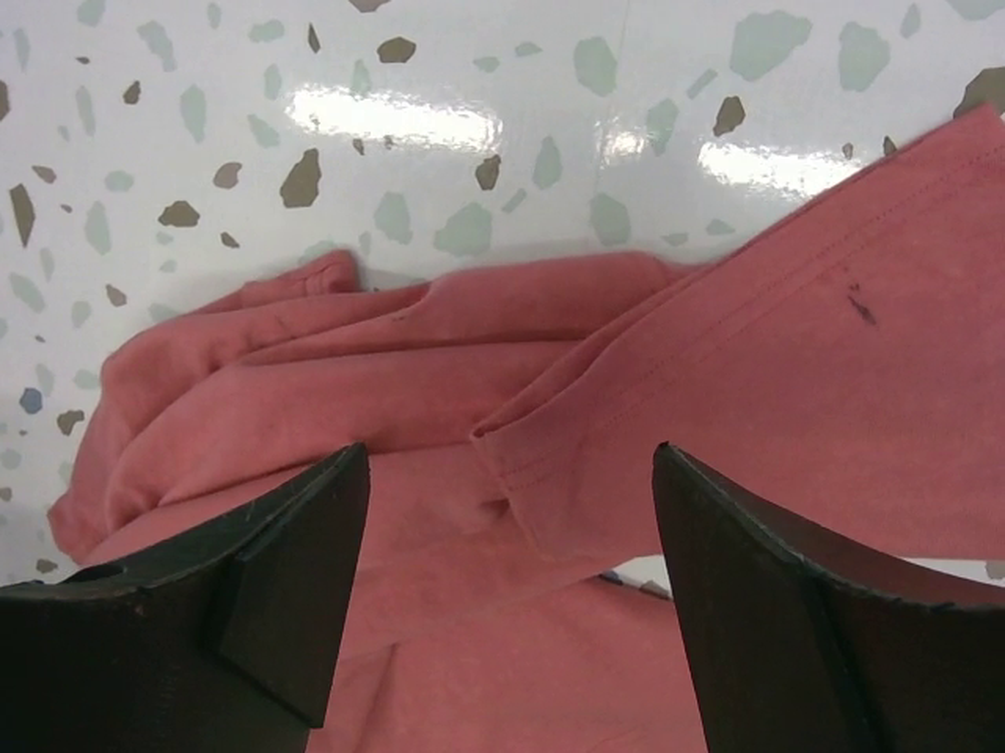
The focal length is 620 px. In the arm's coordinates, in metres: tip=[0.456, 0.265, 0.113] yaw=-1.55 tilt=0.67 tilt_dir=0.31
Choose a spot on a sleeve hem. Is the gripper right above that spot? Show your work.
Sleeve hem: at (550, 471)
Where the gripper would land: (541, 411)
Error right in the picture ~ 0.004 m
Error up in the picture ~ -0.019 m
Picture right, in the arm's axes = (cos(yaw), sin(yaw)) = (cos(-1.55), sin(-1.55)) = (0.021, -1.000)
Picture up, in the arm's axes = (-sin(yaw), cos(yaw)) = (1.000, 0.021)
Move = error right * picture right + error up * picture up = 0.004 * (0.021, -1.000) + (-0.019) * (1.000, 0.021) = (-0.019, -0.004) m
New position = tip + move = (0.456, 0.265) + (-0.019, -0.004) = (0.437, 0.261) m
Length of the move = sqrt((-0.019)**2 + (-0.004)**2) = 0.019 m
Lined up (within 0.02 m)? 0.019 < 0.02, so yes
